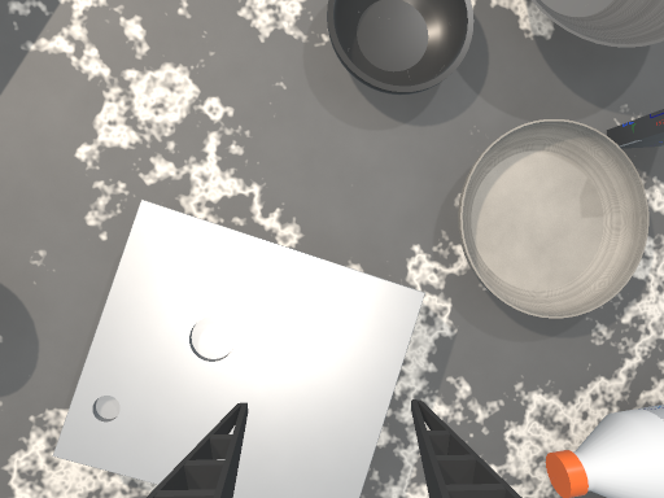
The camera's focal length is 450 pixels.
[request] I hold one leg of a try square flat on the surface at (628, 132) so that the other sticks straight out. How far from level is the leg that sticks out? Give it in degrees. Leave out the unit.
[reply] 0
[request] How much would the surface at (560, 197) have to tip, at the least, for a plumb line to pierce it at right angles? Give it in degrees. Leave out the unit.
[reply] 0
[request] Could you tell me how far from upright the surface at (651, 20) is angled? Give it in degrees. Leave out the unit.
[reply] 42
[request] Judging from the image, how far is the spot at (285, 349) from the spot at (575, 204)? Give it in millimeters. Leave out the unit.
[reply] 257
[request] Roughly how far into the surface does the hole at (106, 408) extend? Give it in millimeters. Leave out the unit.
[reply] 5
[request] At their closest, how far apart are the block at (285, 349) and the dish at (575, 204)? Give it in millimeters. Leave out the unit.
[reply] 45
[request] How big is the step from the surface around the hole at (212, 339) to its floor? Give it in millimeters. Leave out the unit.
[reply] 7
